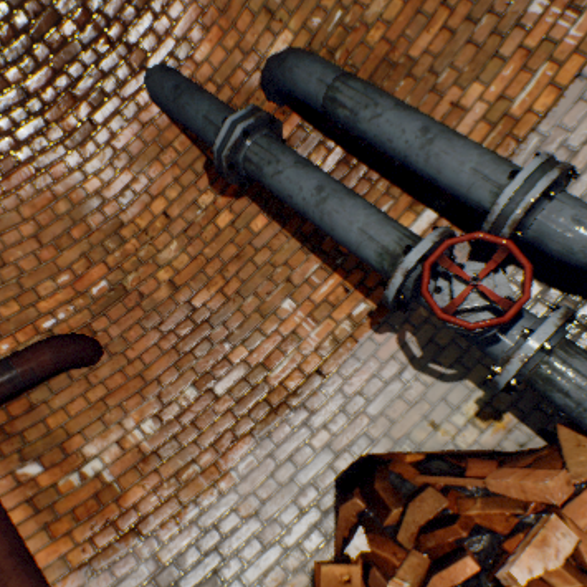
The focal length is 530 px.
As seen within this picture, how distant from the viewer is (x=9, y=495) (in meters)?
2.67

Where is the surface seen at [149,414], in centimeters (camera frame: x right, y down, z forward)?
(-90, 75, 314)

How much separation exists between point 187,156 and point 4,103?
1164 mm

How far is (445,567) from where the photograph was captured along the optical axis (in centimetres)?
215

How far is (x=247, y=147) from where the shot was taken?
9.96 ft

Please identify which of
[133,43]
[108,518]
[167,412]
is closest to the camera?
[108,518]

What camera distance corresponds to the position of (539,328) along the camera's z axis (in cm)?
224

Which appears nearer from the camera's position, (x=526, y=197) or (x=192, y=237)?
(x=526, y=197)

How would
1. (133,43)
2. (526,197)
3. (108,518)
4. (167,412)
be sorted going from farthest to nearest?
(133,43), (167,412), (108,518), (526,197)

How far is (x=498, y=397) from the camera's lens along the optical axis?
307cm

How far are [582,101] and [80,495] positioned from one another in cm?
359

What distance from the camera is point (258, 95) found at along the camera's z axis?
365cm

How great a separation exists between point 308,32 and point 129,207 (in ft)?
5.41

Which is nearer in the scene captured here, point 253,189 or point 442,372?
point 442,372

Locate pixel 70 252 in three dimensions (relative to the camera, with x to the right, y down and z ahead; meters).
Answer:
(-1.47, -0.27, 3.34)

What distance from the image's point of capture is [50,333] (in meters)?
3.18

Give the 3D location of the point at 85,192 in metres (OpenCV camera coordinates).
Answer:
(-1.38, -0.66, 3.39)

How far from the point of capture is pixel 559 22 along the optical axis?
332 centimetres

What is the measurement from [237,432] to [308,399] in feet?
1.57

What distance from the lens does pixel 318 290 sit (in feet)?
11.4

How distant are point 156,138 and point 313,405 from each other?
6.71 feet

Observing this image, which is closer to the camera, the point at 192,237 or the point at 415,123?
the point at 415,123

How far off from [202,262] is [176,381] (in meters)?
0.83
